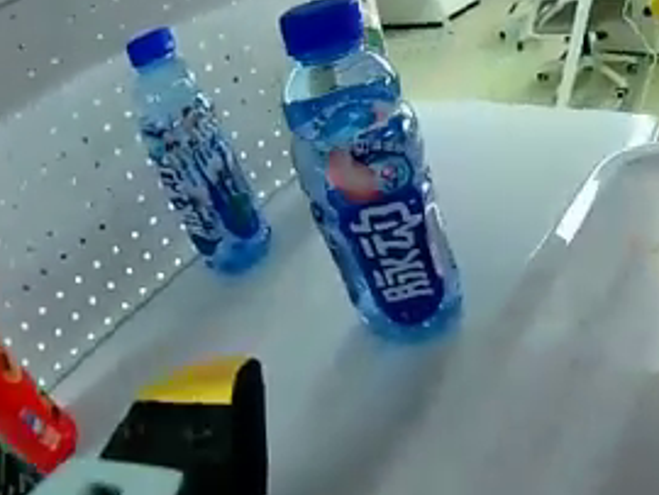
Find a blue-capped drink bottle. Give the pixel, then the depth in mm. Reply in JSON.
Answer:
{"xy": [374, 181], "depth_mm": 246}

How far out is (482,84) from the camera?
2818 millimetres

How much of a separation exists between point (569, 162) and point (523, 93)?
7.943ft

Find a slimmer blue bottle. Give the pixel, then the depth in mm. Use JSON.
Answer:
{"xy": [198, 152], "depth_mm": 392}

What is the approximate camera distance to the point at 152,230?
488 millimetres

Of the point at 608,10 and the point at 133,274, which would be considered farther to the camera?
the point at 608,10

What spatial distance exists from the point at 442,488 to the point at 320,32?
0.663 feet

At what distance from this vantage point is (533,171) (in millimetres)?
426

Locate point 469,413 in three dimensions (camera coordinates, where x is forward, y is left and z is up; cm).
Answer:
(20.9, -5.4, -7.3)

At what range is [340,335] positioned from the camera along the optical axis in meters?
0.359

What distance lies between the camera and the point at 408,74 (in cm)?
330.6

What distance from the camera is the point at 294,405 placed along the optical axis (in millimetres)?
324

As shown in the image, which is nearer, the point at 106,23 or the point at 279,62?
the point at 106,23

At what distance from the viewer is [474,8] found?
4111mm

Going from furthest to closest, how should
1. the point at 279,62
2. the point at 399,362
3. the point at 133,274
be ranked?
the point at 279,62
the point at 133,274
the point at 399,362

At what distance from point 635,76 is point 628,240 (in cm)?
252.2

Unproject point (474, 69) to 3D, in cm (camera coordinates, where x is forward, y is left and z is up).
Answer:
(303.6, -90.4, 113.2)

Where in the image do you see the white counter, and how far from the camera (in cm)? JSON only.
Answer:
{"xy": [457, 454], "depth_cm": 20.2}

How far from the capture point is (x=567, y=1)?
214.4cm

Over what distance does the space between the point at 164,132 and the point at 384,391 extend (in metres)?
0.241
